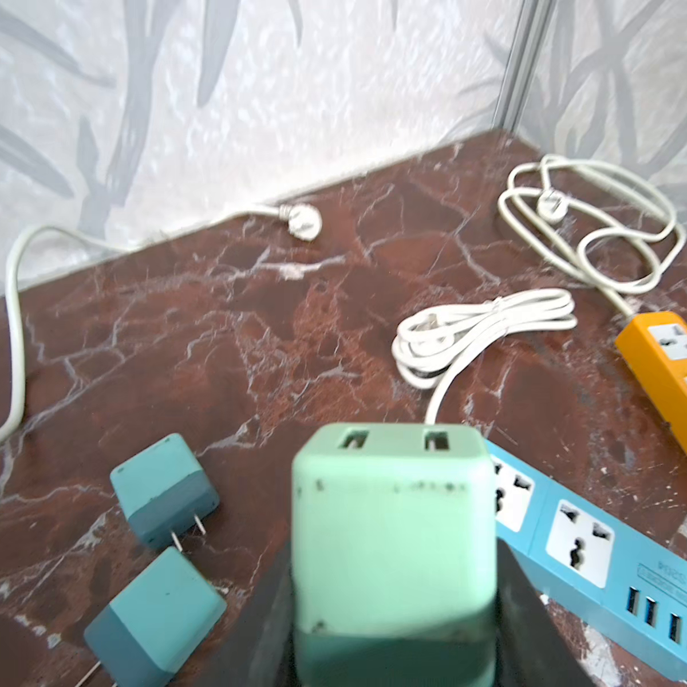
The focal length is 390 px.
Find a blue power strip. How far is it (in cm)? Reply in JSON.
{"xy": [641, 595], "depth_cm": 20.9}
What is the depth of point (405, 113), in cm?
53.1
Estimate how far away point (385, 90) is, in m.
0.49
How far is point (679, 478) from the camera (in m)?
0.29
